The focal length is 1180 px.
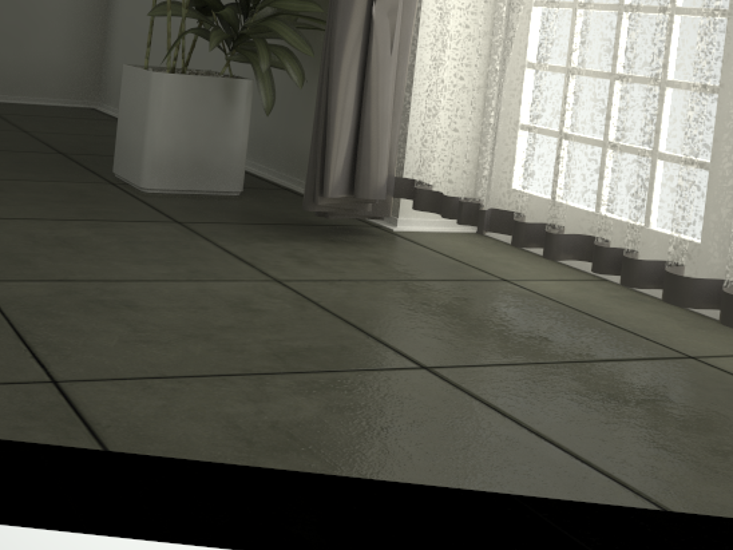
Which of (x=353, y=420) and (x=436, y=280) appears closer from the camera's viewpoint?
(x=353, y=420)

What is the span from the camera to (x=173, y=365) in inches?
72.6

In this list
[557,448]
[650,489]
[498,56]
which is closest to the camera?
[650,489]

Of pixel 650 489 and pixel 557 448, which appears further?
pixel 557 448

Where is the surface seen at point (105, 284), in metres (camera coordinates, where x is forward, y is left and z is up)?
(2.29, 0.51, -0.02)

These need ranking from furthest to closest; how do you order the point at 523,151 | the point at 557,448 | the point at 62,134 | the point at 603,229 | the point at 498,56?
the point at 62,134 > the point at 498,56 > the point at 523,151 > the point at 603,229 > the point at 557,448

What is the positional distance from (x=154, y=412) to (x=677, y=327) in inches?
50.7

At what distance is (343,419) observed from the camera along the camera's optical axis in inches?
67.1

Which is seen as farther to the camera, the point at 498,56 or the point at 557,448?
the point at 498,56

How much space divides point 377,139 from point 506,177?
367mm

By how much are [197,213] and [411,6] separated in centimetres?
80

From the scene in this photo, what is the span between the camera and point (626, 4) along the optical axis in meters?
2.46

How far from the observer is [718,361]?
2.29 m

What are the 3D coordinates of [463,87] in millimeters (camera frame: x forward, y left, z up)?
(2886, -240, 456)

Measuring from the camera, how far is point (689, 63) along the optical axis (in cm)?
228

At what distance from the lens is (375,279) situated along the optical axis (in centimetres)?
263

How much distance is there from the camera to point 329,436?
1632mm

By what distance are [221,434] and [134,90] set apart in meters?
2.11

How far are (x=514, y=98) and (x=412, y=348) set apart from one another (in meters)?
0.85

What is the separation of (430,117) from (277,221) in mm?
525

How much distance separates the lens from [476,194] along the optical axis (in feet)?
9.42

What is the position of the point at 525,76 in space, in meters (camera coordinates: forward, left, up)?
(2.71, -0.37, 0.45)

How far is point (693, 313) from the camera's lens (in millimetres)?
2677
